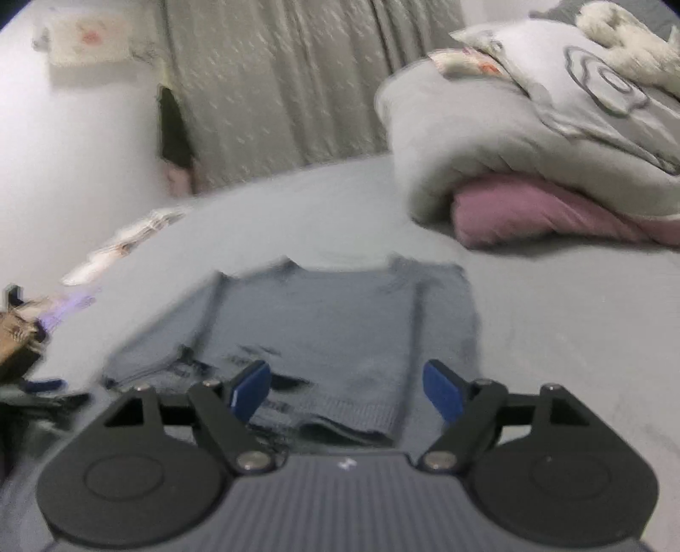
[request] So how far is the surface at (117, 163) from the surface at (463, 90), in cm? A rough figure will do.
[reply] approx 229 cm
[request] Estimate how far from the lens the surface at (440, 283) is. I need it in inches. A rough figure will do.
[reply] About 11 in from the camera.
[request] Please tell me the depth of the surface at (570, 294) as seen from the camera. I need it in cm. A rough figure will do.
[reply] Roughly 24 cm.
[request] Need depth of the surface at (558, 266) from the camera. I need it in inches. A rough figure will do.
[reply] That's 11 in.
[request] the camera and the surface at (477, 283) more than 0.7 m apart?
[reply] No.
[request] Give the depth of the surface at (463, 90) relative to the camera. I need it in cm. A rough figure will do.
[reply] 38 cm.
